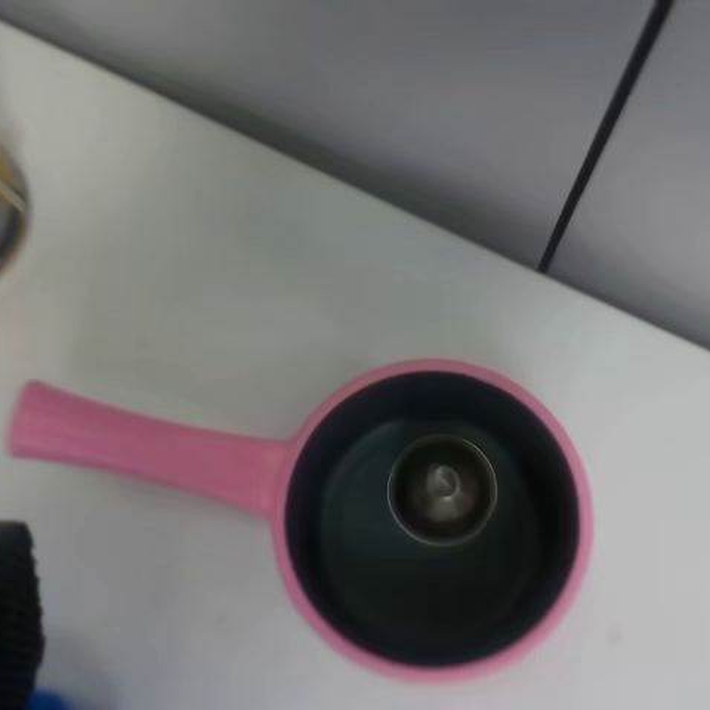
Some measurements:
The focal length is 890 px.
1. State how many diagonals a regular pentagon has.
A regular pentagon has five diagonals.
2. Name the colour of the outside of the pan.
Pink
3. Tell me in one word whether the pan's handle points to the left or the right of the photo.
Left
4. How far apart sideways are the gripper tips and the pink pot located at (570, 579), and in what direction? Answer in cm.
right 4.3
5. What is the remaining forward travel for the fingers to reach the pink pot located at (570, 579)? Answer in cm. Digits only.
9.3
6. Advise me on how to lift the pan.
Hold it firmly by its handle and keep it level so the small metal cup inside doesn't slide or tip.
